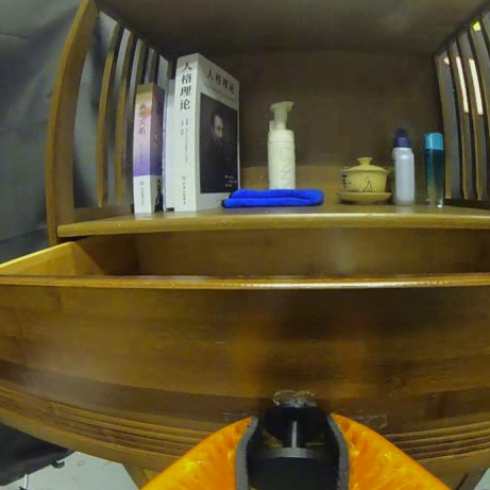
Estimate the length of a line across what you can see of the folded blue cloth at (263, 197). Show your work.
True size ≈ 14.2 cm
Endpoints: (225, 199), (323, 196)
Size in pixels = √((323 − 225)² + (199 − 196)²) = 98 px
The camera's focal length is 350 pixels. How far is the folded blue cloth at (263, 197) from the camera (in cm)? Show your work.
Depth = focal length × true size / size in pixels = 350 × 14.2 / 98 = 50.7 cm
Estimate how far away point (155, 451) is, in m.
0.16
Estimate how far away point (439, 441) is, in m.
0.16
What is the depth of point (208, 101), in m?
0.43
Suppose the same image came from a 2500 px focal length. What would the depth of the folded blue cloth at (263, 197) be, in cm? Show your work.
Depth = focal length × true size / size in pixels = 2500 × 14.2 / 98 = 362.2 cm
